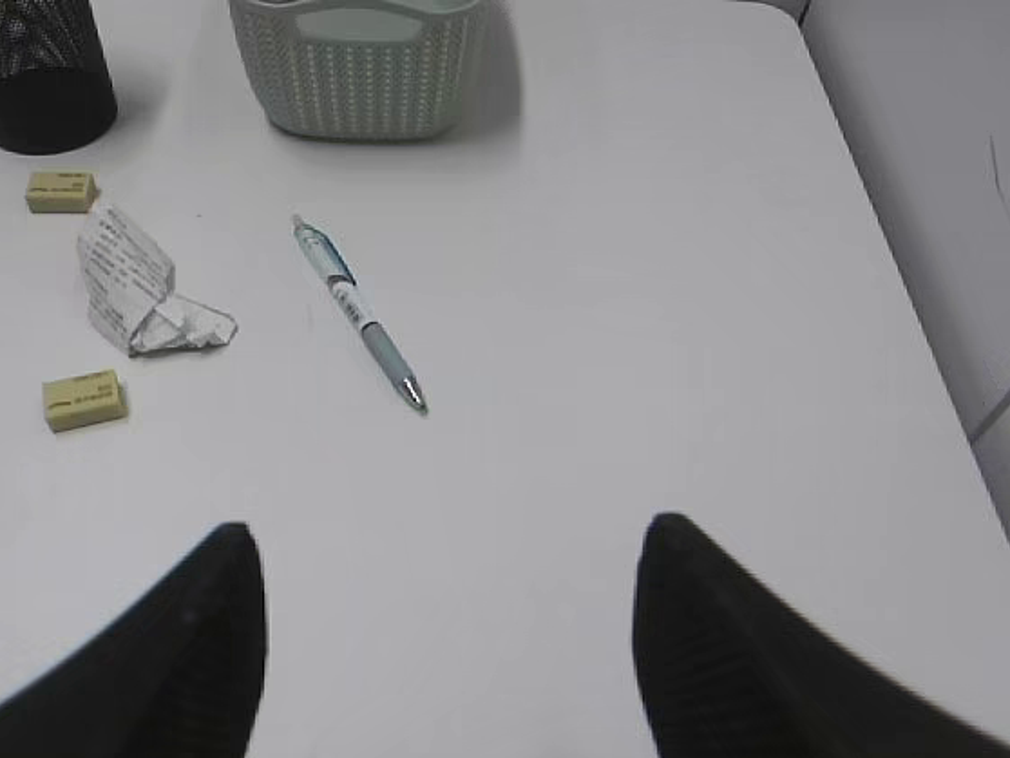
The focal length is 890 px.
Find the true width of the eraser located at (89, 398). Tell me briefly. A gripper closing on the eraser located at (89, 398) needs an opening of about 0.9 inches.
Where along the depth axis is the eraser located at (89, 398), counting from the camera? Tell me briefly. The eraser located at (89, 398) sits 15.7 inches from the camera.
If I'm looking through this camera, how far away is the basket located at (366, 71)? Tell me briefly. The camera is separated from the basket located at (366, 71) by 19.4 inches.
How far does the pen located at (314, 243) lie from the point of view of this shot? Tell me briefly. In camera coordinates, the pen located at (314, 243) has a depth of 18.9 inches.
